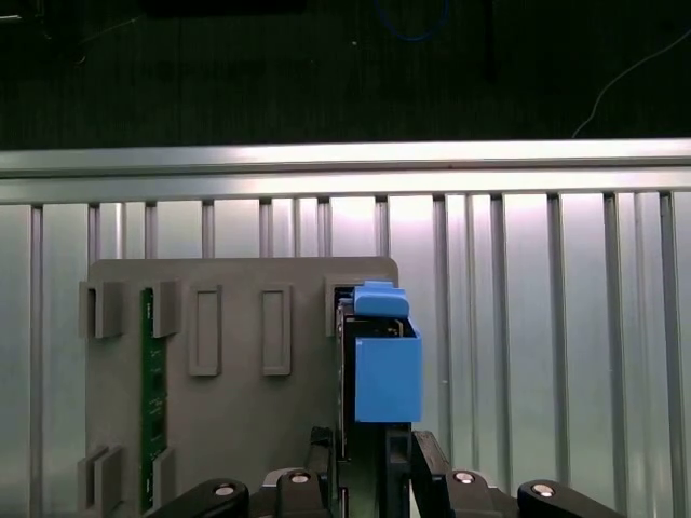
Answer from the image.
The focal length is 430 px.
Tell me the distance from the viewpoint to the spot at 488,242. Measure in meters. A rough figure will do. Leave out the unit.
0.29
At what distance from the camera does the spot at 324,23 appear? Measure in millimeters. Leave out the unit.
1129
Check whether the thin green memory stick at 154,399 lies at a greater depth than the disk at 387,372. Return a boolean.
true
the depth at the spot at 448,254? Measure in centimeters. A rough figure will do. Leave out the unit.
29
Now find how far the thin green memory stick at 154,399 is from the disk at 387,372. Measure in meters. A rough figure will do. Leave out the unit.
0.20
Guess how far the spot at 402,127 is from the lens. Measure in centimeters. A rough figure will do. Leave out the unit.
112
